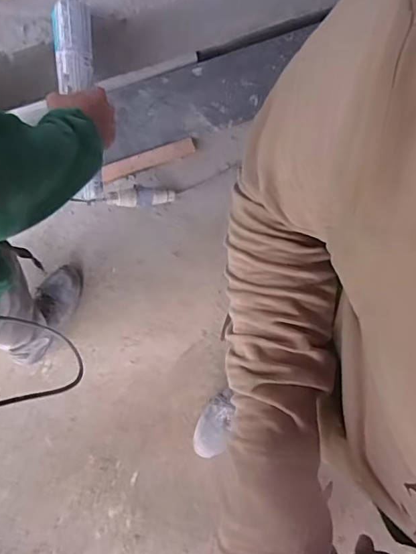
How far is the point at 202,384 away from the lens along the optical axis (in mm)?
1411

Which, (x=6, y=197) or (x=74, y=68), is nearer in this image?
(x=6, y=197)

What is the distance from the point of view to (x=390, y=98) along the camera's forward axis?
0.174 m

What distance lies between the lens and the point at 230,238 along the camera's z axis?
0.372 metres

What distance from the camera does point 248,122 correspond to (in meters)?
1.463

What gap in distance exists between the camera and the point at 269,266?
1.140 feet

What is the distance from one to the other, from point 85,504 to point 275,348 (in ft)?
3.949

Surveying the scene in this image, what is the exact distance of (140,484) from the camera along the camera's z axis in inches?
53.53

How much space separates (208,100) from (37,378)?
2.938 ft

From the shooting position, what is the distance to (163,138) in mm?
1449

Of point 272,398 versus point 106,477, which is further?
point 106,477

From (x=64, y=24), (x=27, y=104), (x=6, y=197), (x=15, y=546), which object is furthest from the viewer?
(x=15, y=546)

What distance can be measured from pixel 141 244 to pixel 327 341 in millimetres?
1125

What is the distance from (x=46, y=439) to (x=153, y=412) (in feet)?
0.963

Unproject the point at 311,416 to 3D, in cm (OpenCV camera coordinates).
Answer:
(7.1, 9.7, 34.2)

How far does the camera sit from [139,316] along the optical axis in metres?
1.413

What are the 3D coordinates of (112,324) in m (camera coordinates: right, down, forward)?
(-0.266, 0.137, 1.398)

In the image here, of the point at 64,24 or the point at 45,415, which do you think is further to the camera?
the point at 45,415

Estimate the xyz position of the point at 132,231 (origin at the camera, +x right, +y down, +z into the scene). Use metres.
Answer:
(-0.214, -0.126, 1.442)

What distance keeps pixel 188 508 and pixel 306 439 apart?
116.2 centimetres

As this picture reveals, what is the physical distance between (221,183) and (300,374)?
1.186 m

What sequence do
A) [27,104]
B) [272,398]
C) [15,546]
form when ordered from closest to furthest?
1. [272,398]
2. [27,104]
3. [15,546]

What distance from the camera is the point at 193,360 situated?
4.641 feet
